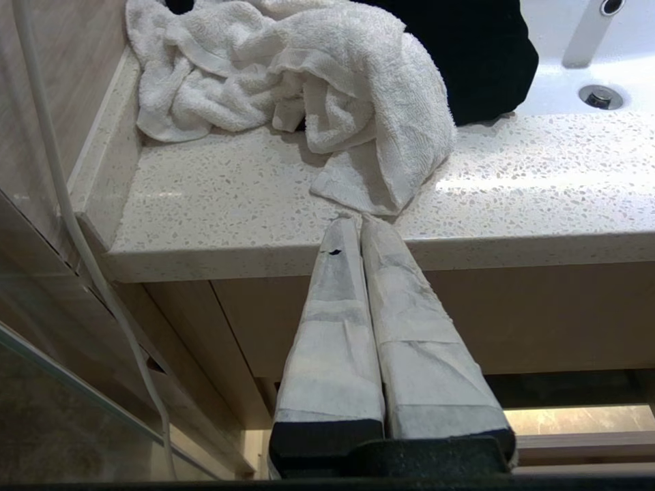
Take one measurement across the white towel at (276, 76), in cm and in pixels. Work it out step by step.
Actual size ≈ 29.0 cm
Edges: (127, 24), (453, 138)
Size in the image = √((453 - 127)² + (138 - 24)²) = 345 px
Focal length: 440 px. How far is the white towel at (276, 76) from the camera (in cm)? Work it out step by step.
Depth = focal length × actual size / size in the image = 440 × 29.0 / 345 = 37.0 cm
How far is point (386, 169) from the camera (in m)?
0.304
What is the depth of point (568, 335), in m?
0.521
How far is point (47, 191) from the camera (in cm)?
26.7
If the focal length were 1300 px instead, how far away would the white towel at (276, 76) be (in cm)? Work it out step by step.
Depth = focal length × actual size / size in the image = 1300 × 29.0 / 345 = 109.3 cm
